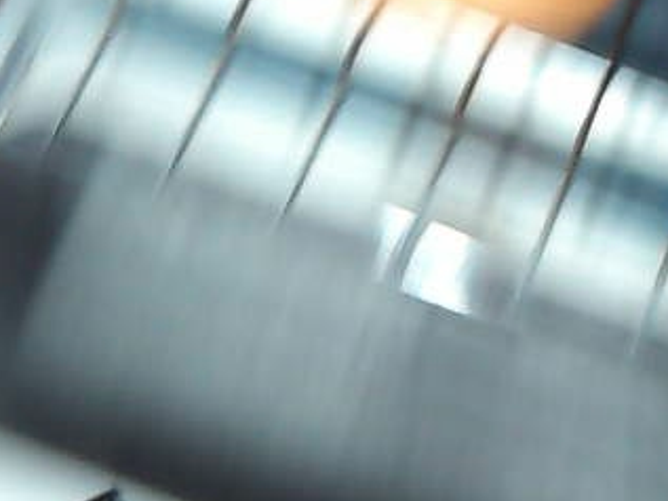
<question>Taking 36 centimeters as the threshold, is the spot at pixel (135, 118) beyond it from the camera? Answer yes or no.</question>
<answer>No.</answer>
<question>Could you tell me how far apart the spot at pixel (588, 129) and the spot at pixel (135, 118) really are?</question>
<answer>About 12.3 centimeters.</answer>
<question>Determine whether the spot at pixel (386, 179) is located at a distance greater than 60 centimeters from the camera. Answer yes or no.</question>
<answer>No.</answer>
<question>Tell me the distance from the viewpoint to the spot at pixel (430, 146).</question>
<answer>About 26.2 centimeters.</answer>
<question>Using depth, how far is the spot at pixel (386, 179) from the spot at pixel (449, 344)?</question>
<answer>About 4.8 centimeters.</answer>
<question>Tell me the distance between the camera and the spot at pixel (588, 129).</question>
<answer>About 24.2 centimeters.</answer>
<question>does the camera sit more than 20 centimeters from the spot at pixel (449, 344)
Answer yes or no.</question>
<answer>Yes.</answer>
